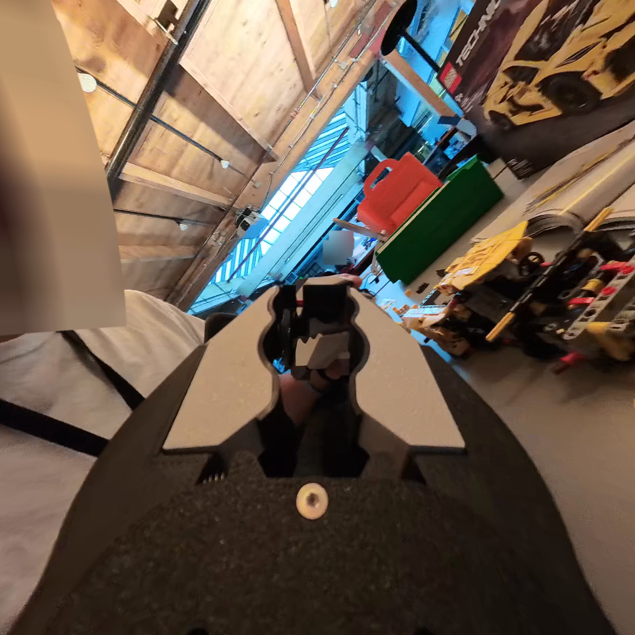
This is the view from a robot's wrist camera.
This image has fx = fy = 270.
Looking at this photo, would you say the spot at pixel 408,164 is nearer to the camera than the spot at pixel 337,341? (Y/N)
N

State how much farther from the camera the spot at pixel 320,2 is than the spot at pixel 162,104.
61.6 centimeters

Any idea how far the spot at pixel 337,341 is from the spot at pixel 535,583?
13.5 centimeters

How much distance separates the camera from the spot at pixel 492,34?
38.9 centimeters

Depth to the spot at pixel 535,583, please.
4.0 centimeters

